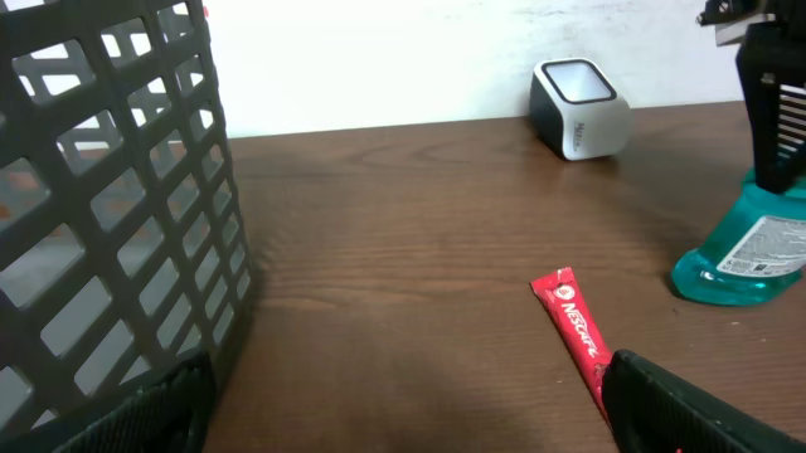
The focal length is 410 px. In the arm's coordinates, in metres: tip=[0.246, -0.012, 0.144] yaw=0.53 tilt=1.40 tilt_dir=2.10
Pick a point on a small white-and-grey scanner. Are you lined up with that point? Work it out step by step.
Small white-and-grey scanner: at (579, 107)
Spot straight below the gripper: below the image
Error right in the image ≈ 0.192 m
Error up in the image ≈ 0.387 m
Image right, in the arm's axes = (cos(yaw), sin(yaw)) = (cos(0.53), sin(0.53)) = (0.863, 0.506)
Image up, in the arm's axes = (-sin(yaw), cos(yaw)) = (-0.506, 0.863)
Move = error right · image right + error up · image up = 0.192 · (0.863, 0.506) + 0.387 · (-0.506, 0.863) = (-0.030, 0.431) m
Target = tip + move = (0.246, -0.012) + (-0.030, 0.431) = (0.216, 0.419) m
Distance to move = √((-0.030)² + 0.431²) = 0.432 m
Lined up (within 0.02 m)? 0.432 ≥ 0.02, so no
